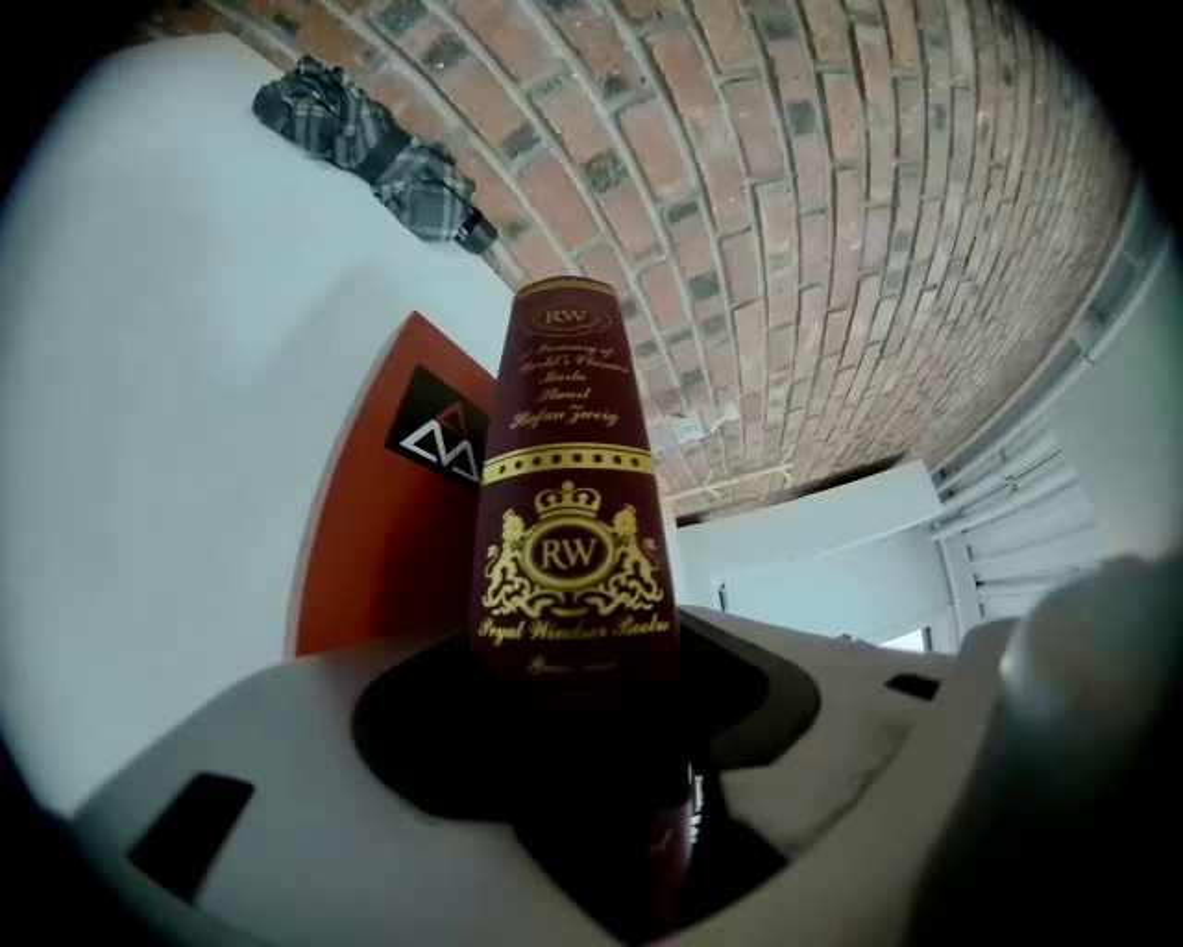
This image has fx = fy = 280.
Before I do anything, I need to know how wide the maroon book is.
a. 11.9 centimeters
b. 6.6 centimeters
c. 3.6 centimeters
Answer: b
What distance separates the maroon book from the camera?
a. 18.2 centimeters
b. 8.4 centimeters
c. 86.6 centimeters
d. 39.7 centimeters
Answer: b
